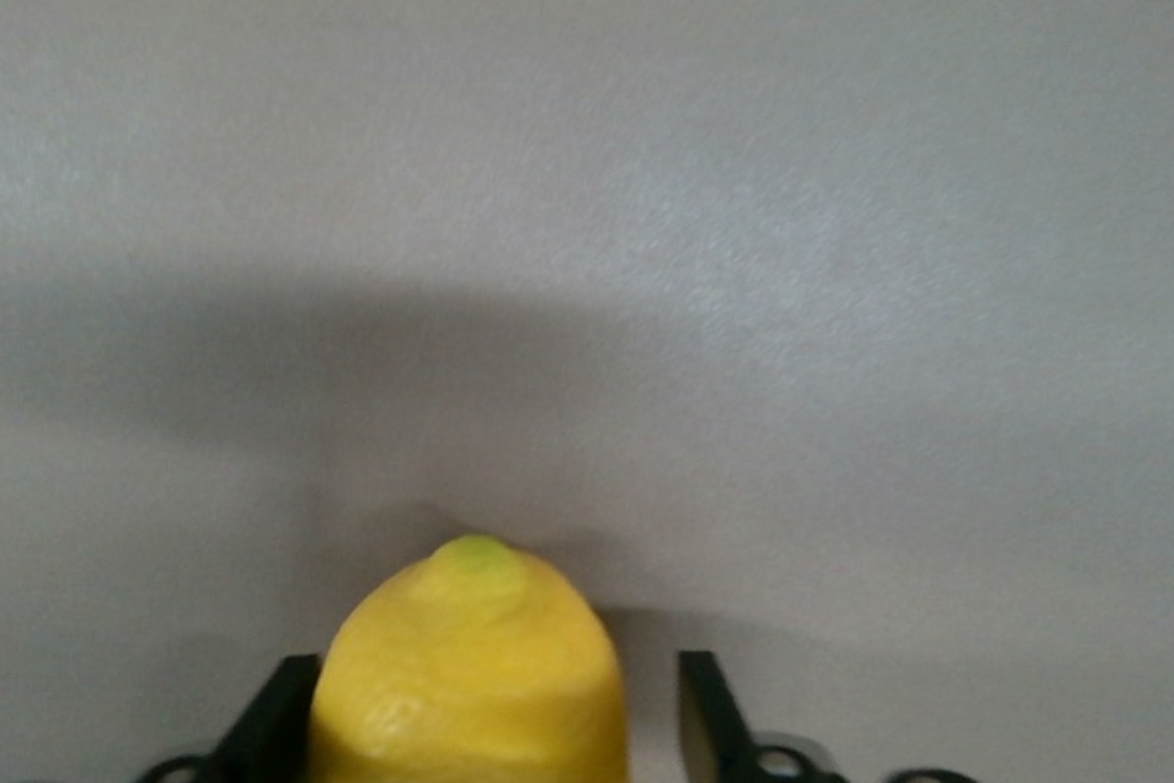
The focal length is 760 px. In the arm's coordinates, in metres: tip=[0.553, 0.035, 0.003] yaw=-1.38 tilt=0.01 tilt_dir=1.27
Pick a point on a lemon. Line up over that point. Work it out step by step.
Lemon: pixel (467, 717)
Going straight down, the gripper lands at: (499, 679)
Gap right in the picture ≈ -0.003 m
Gap up in the picture ≈ 0.013 m (as if seen from straight overhead; perspective puts the point's pixel below the landing spot)
Picture right, in the arm's axes = (cos(yaw), sin(yaw)) = (cos(-1.38), sin(-1.38)) = (0.190, -0.982)
Picture up, in the arm's axes = (-sin(yaw), cos(yaw)) = (0.982, 0.190)
Move = gap right × picture right + gap up × picture up = -0.003 × (0.190, -0.982) + 0.013 × (0.982, 0.190) = (0.012, 0.005) m
New position = tip + move = (0.553, 0.035) + (0.012, 0.005) = (0.565, 0.040) m
Distance to move = √(0.012² + 0.005²) = 0.013 m
Lined up before moving (within 0.02 m)? 0.013 < 0.02, so yes
